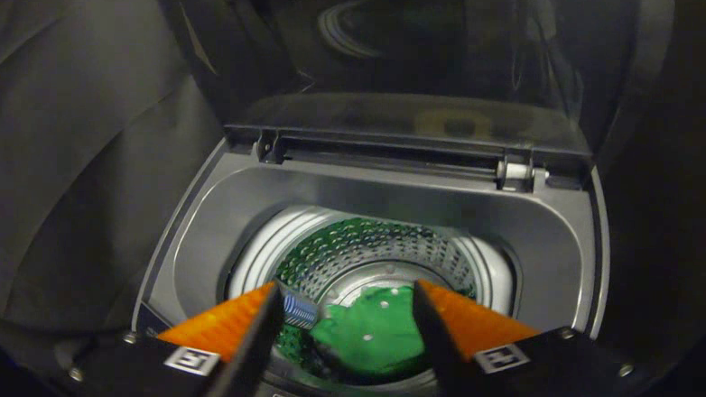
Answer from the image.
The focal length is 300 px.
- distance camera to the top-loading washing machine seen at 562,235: 0.193 m
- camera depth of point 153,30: 0.426 m
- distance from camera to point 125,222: 0.590 m
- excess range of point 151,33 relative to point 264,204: 0.087 m
